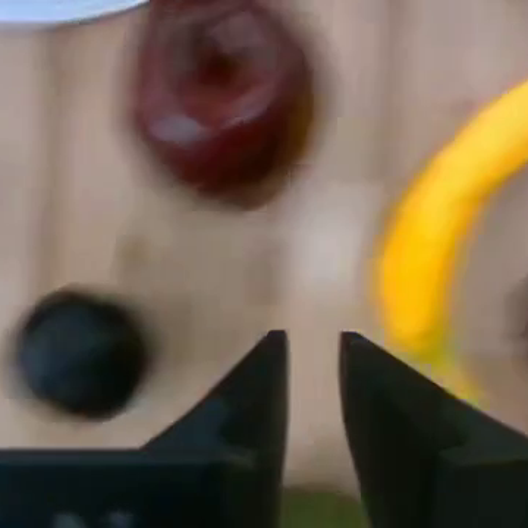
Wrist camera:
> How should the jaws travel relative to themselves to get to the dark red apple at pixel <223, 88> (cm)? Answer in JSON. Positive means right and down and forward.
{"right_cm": -2, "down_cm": -6, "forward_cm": 6}
